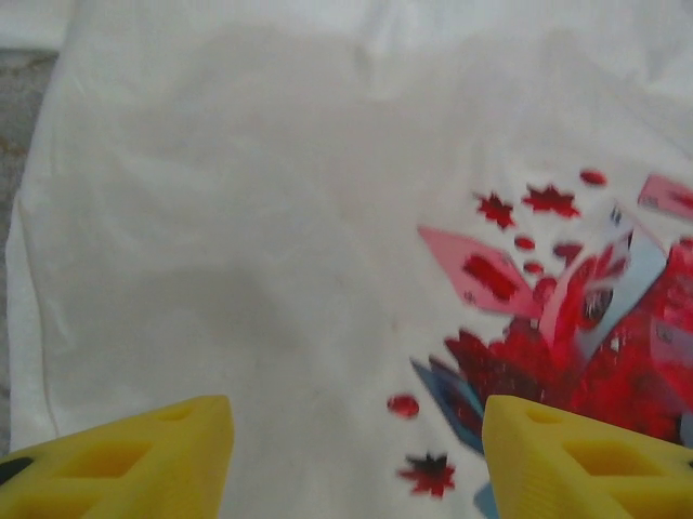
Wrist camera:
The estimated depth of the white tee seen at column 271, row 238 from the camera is 17.1 cm.
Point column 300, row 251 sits 17.2 cm from the camera.
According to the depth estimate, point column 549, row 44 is 21.0 cm from the camera.
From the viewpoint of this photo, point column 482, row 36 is 20.5 cm away.
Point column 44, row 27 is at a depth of 15.7 cm.
